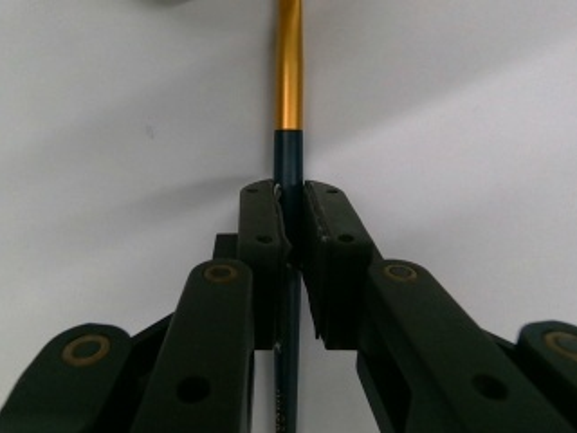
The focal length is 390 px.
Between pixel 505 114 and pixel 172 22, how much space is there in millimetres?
95

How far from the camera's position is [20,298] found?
4.09 inches

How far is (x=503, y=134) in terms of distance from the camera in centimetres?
11.4

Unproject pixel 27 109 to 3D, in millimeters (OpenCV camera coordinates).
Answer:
(-69, -28, 99)

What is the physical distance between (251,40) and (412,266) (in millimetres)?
71

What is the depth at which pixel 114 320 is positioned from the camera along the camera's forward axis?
4.23 inches

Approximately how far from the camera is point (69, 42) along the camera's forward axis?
0.323ft

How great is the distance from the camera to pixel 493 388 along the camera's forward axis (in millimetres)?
50

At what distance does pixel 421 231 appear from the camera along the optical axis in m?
0.114

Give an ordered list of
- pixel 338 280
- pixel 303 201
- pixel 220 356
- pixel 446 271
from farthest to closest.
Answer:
pixel 446 271 > pixel 303 201 > pixel 338 280 > pixel 220 356

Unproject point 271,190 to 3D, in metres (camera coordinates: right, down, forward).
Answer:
(-0.004, -0.006, 0.096)

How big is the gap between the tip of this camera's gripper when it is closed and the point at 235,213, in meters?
0.014

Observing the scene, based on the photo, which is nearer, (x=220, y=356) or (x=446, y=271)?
(x=220, y=356)

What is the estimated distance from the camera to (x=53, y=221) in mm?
103

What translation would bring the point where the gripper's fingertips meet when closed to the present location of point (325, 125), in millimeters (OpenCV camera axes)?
(12, -20, 0)

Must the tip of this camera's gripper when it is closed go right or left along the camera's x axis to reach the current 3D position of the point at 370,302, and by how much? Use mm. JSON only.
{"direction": "right", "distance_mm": 17}

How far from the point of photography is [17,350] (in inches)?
4.15

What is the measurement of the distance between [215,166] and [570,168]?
0.102 m

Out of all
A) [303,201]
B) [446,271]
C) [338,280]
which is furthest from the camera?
[446,271]

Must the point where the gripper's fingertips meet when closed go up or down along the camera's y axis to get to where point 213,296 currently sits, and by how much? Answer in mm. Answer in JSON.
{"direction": "down", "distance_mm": 18}

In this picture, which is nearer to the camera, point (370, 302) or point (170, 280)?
point (370, 302)

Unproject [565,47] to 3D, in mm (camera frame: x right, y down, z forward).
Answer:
(77, -47, 113)

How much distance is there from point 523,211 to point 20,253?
0.468 ft

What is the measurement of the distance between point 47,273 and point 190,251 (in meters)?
0.040

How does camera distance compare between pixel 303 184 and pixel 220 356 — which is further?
pixel 303 184

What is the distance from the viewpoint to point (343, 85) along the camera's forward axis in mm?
107

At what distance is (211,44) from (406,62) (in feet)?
0.174
